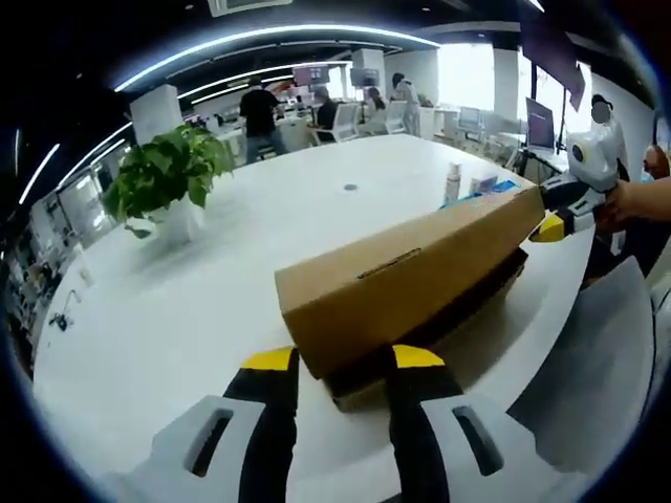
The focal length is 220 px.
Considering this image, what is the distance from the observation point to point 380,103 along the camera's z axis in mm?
2780

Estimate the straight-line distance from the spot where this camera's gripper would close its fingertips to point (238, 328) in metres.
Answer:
0.229

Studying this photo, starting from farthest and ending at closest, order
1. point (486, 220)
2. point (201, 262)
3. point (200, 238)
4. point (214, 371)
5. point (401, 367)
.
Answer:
point (200, 238), point (201, 262), point (214, 371), point (486, 220), point (401, 367)

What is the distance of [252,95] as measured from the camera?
2015mm

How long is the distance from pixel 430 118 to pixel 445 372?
4.669m

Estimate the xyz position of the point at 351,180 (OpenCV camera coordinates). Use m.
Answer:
(0.025, -0.208, 0.648)

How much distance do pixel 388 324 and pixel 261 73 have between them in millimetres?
6880

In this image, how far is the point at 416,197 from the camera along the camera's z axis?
1.762 feet

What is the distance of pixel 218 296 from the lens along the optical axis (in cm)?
33.4

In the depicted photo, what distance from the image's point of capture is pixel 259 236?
461mm

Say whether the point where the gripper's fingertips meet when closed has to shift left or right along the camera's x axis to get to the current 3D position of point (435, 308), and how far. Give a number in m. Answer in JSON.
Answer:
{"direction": "right", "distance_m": 0.054}

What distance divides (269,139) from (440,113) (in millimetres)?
3627

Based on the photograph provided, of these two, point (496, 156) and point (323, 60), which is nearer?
point (496, 156)

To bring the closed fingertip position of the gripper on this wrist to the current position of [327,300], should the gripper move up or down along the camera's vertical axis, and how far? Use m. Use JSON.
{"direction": "up", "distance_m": 0.028}

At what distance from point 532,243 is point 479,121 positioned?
4.493m

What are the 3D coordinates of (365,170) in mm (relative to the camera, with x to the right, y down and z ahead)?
(74, -268, 714)

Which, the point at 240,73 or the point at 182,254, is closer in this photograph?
the point at 182,254

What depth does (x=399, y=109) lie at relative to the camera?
9.028ft

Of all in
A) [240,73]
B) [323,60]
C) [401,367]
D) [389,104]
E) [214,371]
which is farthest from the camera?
[323,60]

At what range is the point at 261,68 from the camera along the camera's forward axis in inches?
166.55

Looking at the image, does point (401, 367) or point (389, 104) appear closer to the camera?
point (401, 367)

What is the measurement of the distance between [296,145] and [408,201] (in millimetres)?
2774

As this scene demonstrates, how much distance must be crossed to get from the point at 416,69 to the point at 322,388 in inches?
252.45

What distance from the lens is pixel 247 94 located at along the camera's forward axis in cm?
199.3

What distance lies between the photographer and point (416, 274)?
0.105m

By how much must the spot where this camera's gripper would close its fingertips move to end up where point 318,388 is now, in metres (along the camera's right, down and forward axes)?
(-0.026, 0.107, 0.091)

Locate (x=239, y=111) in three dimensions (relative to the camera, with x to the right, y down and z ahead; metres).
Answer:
(-1.261, -1.674, 2.089)
